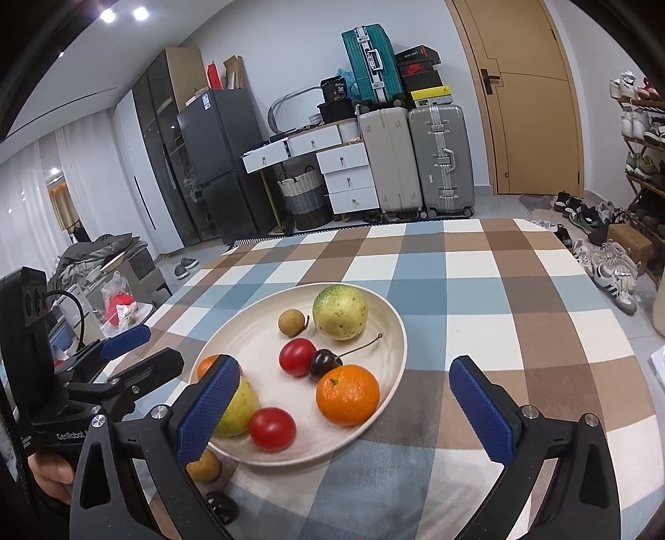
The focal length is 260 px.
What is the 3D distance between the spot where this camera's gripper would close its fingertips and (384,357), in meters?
0.104

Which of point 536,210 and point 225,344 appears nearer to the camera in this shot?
point 225,344

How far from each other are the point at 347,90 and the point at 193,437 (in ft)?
7.267

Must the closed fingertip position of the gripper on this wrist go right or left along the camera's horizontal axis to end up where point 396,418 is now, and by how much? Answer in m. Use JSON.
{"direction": "right", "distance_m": 0.039}

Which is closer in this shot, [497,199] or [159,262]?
[497,199]

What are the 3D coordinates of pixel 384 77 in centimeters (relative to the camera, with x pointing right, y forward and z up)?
(29.3, 138.7, 153.6)

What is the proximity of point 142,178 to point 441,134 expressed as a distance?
3767mm

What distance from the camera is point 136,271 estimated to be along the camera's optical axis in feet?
4.833

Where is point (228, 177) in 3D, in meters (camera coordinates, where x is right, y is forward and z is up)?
(-1.100, 2.083, 1.041)

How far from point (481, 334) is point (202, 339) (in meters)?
0.355

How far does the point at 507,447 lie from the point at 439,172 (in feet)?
6.066

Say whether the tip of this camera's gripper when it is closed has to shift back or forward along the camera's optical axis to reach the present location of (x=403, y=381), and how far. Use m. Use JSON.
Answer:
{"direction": "forward", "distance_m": 0.075}

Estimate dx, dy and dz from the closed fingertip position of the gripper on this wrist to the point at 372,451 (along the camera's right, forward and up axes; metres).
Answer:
(0.019, 0.028, -0.083)

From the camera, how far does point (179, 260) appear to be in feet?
9.132

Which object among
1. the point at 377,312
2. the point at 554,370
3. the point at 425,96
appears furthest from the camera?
the point at 425,96

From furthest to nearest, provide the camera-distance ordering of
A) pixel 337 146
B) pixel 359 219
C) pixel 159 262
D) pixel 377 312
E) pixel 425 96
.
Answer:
pixel 159 262, pixel 359 219, pixel 337 146, pixel 425 96, pixel 377 312

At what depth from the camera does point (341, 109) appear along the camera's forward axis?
163.4 centimetres

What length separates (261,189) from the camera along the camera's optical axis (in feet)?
7.481

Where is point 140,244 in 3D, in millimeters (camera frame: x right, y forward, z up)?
(-1688, 1585, 354)

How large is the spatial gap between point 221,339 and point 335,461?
0.193m

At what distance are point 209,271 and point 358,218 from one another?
1.765m

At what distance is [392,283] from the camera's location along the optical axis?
33.0 centimetres

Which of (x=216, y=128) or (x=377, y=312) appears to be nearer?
(x=377, y=312)

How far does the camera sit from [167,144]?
2203 mm

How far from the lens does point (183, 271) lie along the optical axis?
2.213m

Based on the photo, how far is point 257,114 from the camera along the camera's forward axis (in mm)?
2123

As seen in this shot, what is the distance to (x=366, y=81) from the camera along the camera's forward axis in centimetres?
144.2
